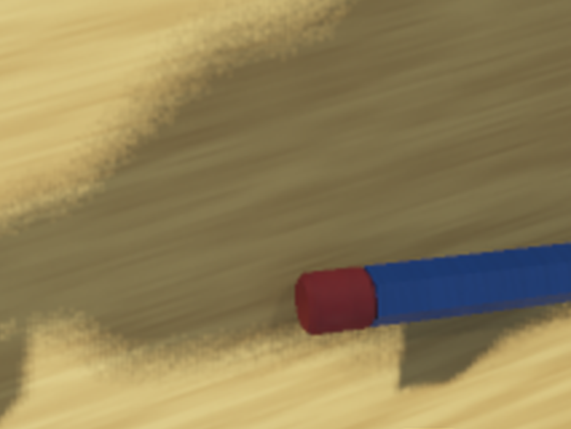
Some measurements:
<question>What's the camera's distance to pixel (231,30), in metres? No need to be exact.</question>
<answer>~0.12 metres.</answer>
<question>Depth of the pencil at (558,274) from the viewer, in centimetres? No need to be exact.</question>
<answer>~13 centimetres.</answer>
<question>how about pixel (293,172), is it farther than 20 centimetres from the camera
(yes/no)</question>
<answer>No.</answer>
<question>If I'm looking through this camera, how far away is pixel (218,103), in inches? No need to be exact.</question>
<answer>~5 inches.</answer>
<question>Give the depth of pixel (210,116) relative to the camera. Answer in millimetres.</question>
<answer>~124 millimetres.</answer>
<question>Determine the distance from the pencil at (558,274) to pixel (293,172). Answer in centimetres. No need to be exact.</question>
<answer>~5 centimetres.</answer>
